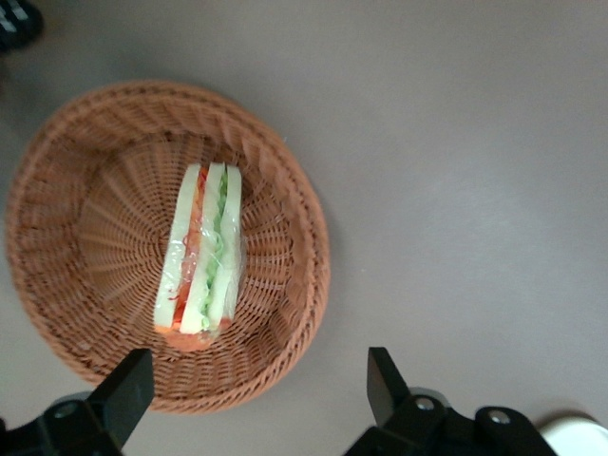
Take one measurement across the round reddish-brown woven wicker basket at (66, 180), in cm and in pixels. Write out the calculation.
True size: about 28.5 cm
Opposite edges: (13, 182), (324, 308)
Apparent size = sqrt((324 - 13)^2 + (308 - 182)^2) = 336 px
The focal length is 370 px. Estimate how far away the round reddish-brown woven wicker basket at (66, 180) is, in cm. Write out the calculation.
Depth = focal length * true size / apparent size = 370 * 28.5 / 336 = 31.4 cm
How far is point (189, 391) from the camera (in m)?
0.343
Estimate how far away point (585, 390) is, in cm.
34.5
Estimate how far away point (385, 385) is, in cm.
11.7
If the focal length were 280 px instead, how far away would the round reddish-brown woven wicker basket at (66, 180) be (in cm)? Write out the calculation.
Depth = focal length * true size / apparent size = 280 * 28.5 / 336 = 23.8 cm
